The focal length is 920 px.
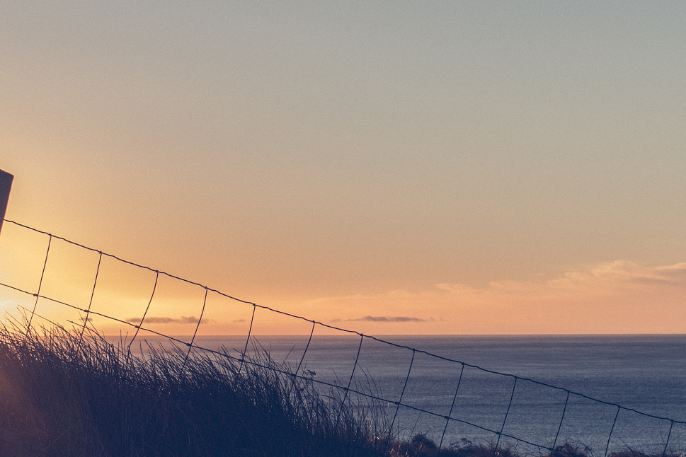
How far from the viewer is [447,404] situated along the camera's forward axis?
71.7 meters

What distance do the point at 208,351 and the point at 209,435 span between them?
3.31 ft

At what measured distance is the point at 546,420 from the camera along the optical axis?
59484 millimetres

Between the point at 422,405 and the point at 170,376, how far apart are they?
65404mm

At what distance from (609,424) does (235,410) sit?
55651mm

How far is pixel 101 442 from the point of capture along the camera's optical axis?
268 inches

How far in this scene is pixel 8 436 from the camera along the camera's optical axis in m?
6.70

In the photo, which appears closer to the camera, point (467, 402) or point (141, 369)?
point (141, 369)

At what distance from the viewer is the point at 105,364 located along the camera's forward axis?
25.8 feet

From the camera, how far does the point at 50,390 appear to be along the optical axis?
734cm

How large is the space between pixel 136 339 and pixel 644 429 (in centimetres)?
4880

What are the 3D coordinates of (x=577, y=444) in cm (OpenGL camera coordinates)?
(940, -866, -3659)

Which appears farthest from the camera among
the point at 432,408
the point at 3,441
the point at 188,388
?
the point at 432,408

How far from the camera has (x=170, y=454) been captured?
6.93 metres

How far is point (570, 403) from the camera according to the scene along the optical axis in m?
77.3

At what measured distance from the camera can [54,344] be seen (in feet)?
26.0

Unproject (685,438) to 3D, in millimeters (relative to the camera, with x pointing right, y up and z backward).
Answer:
(16681, -10265, -43841)

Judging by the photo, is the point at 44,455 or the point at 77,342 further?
the point at 77,342

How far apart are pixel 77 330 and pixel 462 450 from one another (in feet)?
29.8

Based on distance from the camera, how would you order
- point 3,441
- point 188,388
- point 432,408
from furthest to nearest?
point 432,408, point 188,388, point 3,441

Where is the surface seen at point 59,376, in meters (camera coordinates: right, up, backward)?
(-2.13, -1.12, -7.53)

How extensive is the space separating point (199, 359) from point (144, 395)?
77cm
